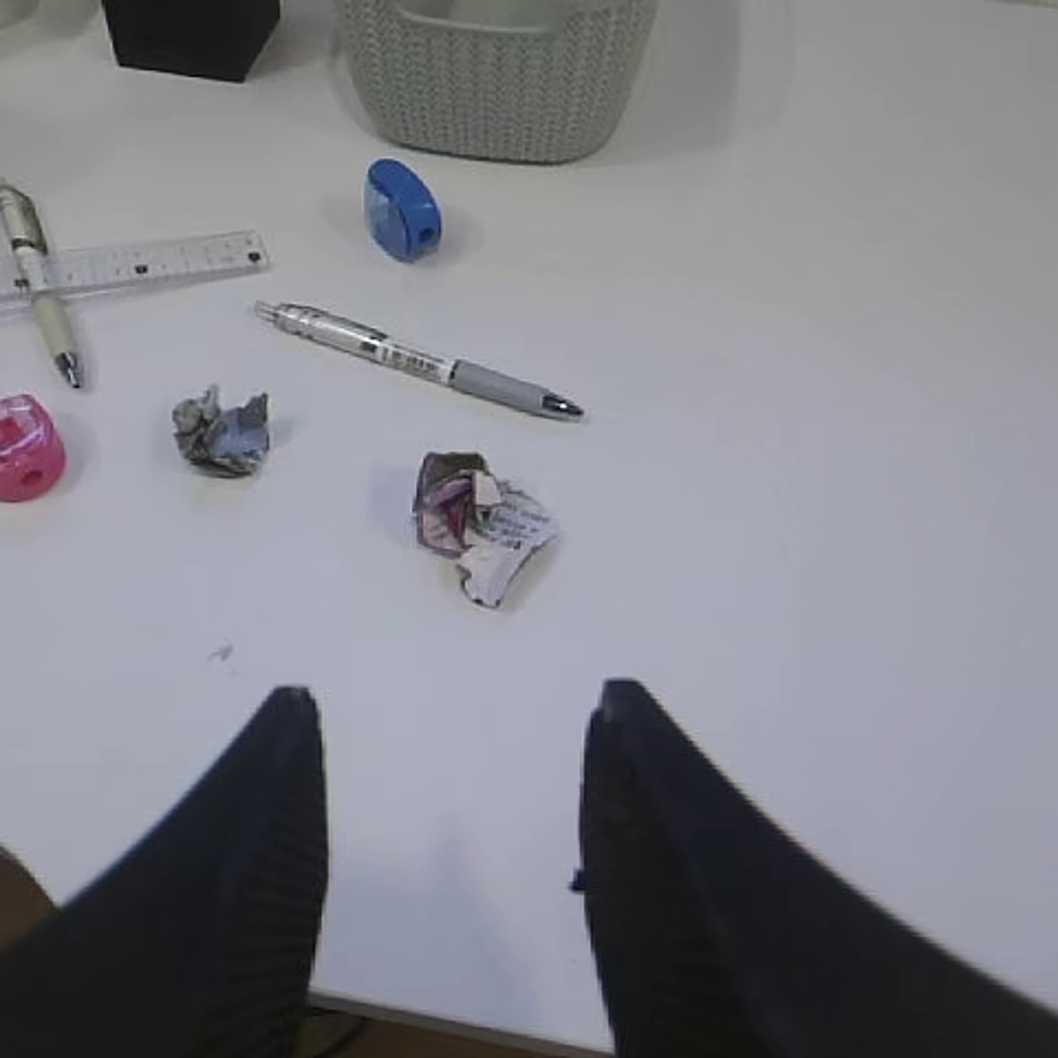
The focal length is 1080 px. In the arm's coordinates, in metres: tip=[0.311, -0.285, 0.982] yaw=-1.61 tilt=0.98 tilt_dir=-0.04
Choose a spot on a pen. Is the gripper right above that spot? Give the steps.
Pen: pixel (314, 325)
Going straight down, the gripper lands at: (437, 984)
Offset right in the picture ~ -0.051 m
Offset up in the picture ~ 0.258 m
Picture right, in the arm's axes = (cos(yaw), sin(yaw)) = (cos(-1.61), sin(-1.61)) = (-0.039, -0.999)
Picture up, in the arm's axes = (-sin(yaw), cos(yaw)) = (0.999, -0.039)
Move = offset right * picture right + offset up * picture up = -0.051 * (-0.039, -0.999) + 0.258 * (0.999, -0.039) = (0.260, 0.041) m
Goal = tip + move = (0.311, -0.285) + (0.260, 0.041) = (0.571, -0.244) m
Length of the move = sqrt(0.260**2 + 0.041**2) = 0.263 m
Lined up (within 0.02 m)? 0.263 >= 0.02, so no
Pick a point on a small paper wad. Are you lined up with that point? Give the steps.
Small paper wad: pixel (477, 519)
Going straight down, the gripper lands at: (437, 984)
Offset right in the picture ~ 0.015 m
Offset up in the picture ~ 0.152 m
Picture right, in the arm's axes = (cos(yaw), sin(yaw)) = (cos(-1.61), sin(-1.61)) = (-0.039, -0.999)
Picture up, in the arm's axes = (-sin(yaw), cos(yaw)) = (0.999, -0.039)
Move = offset right * picture right + offset up * picture up = 0.015 * (-0.039, -0.999) + 0.152 * (0.999, -0.039) = (0.151, -0.021) m
Goal = tip + move = (0.311, -0.285) + (0.151, -0.021) = (0.462, -0.306) m
Length of the move = sqrt(0.151**2 + (-0.021)**2) = 0.152 m
Lined up (within 0.02 m)? 0.152 >= 0.02, so no
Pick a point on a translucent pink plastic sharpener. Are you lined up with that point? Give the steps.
Translucent pink plastic sharpener: pixel (9, 452)
Going straight down, the gripper lands at: (437, 984)
Offset right in the picture ~ -0.157 m
Offset up in the picture ~ 0.182 m
Picture right, in the arm's axes = (cos(yaw), sin(yaw)) = (cos(-1.61), sin(-1.61)) = (-0.039, -0.999)
Picture up, in the arm's axes = (-sin(yaw), cos(yaw)) = (0.999, -0.039)
Move = offset right * picture right + offset up * picture up = -0.157 * (-0.039, -0.999) + 0.182 * (0.999, -0.039) = (0.188, 0.150) m
Goal = tip + move = (0.311, -0.285) + (0.188, 0.150) = (0.499, -0.135) m
Length of the move = sqrt(0.188**2 + 0.150**2) = 0.241 m
Lined up (within 0.02 m)? 0.241 >= 0.02, so no
